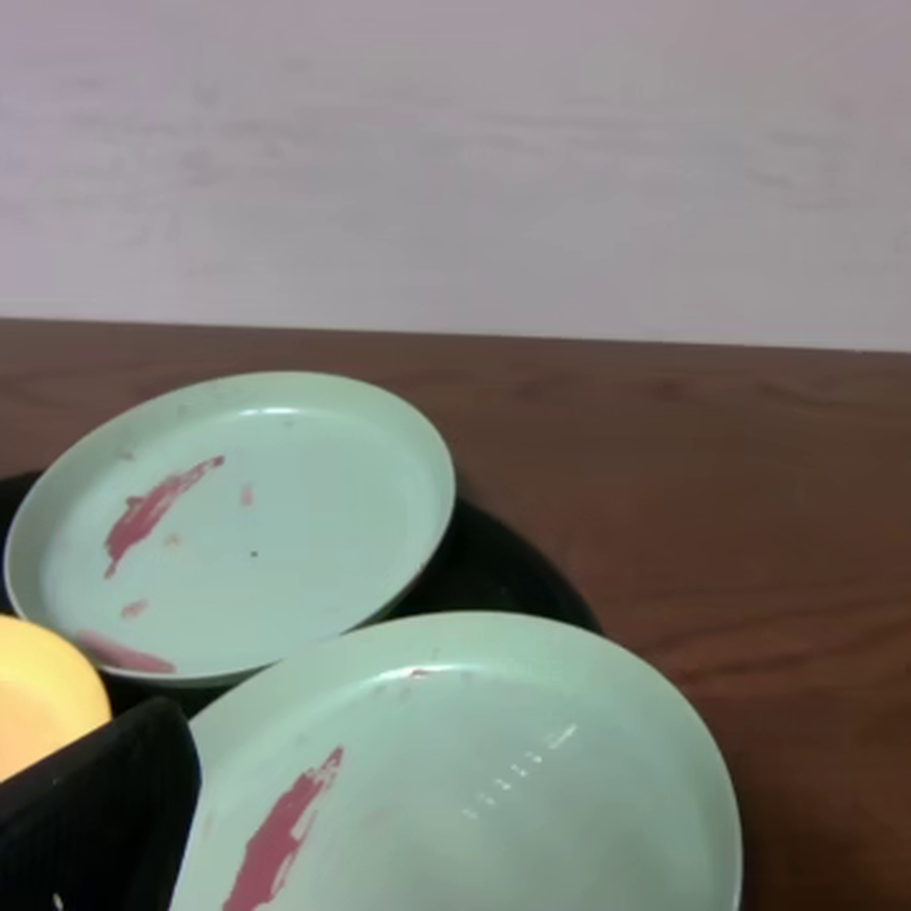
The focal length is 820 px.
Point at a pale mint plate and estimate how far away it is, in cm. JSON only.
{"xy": [231, 527], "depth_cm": 36.2}
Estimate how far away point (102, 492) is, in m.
0.366
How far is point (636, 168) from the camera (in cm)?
52.3
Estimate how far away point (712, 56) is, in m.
0.489
